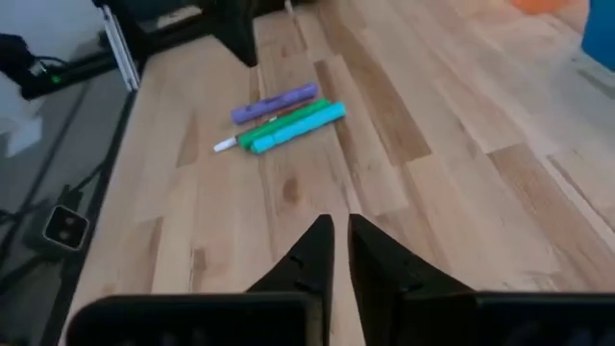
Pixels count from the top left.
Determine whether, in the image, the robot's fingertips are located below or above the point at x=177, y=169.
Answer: Below.
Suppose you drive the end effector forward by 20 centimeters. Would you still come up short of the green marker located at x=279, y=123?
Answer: Yes.
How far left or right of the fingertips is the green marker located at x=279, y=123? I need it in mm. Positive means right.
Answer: -53
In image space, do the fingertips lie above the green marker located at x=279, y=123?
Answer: No.
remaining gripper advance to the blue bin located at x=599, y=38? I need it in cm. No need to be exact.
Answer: 26
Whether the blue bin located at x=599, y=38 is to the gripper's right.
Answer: Yes.
